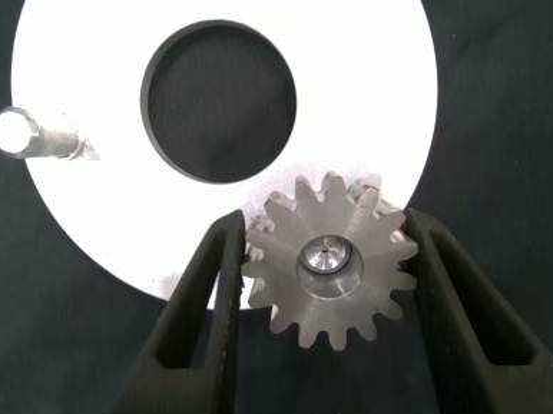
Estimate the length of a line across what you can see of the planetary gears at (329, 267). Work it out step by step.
Real size ≈ 3.7 cm
Edges: (324, 331), (337, 176)
Size in pixels = √((337 − 324)² + (331 − 176)²) = 156 px
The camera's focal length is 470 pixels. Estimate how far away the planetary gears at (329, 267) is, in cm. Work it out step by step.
Depth = focal length × real size / size in pixels = 470 × 3.7 / 156 = 11.1 cm
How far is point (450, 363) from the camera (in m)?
0.088
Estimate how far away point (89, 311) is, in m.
0.177
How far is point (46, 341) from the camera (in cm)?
18.2
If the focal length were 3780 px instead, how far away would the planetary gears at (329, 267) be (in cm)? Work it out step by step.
Depth = focal length × real size / size in pixels = 3780 × 3.7 / 156 = 89.7 cm
